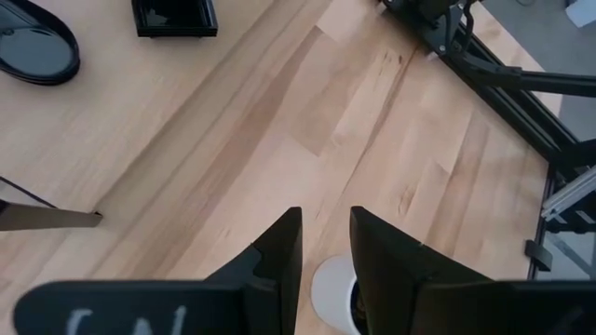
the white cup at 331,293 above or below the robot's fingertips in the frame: below
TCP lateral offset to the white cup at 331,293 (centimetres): right by 1.8
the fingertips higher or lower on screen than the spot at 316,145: lower
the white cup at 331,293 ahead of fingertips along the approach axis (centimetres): 12.1
